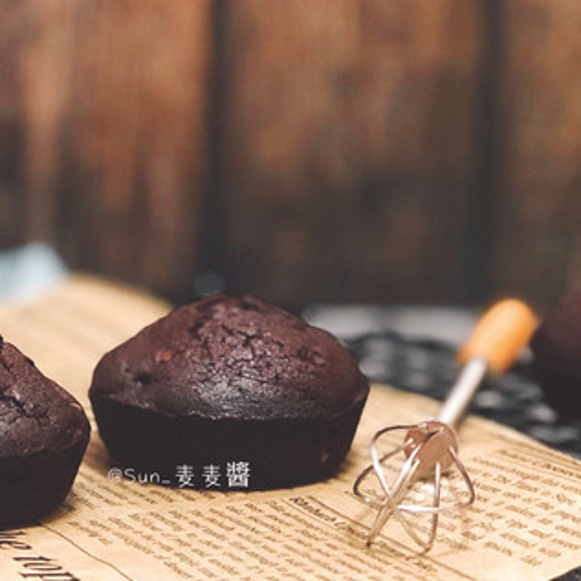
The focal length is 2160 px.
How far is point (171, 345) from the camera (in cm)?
58.0
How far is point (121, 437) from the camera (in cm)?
58.1
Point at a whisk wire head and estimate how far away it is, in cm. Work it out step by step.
Position in the image: (415, 481)
Edges: (371, 545), (440, 422)
Apparent size = √((440 − 371)² + (545 − 422)²) = 141 px
True size ≈ 3.6 cm
Distance = focal length × true size / apparent size = 2160 × 3.6 / 141 = 55.1 cm
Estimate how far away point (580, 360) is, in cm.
62.5
